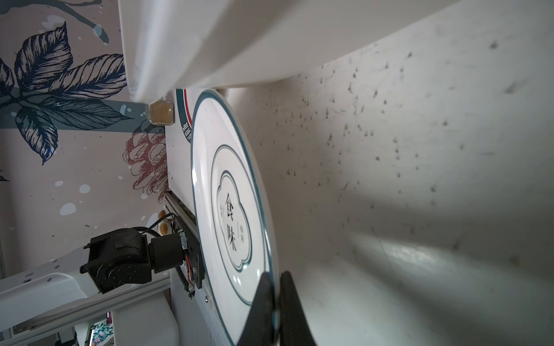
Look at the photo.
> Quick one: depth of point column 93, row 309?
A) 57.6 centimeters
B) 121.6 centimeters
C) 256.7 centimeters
A
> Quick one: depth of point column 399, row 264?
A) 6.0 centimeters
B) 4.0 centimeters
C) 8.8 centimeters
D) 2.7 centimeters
C
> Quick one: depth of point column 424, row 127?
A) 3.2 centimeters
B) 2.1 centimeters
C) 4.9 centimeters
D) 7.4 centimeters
D
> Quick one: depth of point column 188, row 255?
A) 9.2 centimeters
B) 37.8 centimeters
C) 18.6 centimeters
B
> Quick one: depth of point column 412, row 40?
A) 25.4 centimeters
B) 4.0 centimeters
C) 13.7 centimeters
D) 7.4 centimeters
D
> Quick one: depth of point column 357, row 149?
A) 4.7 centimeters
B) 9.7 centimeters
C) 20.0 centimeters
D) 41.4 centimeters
B
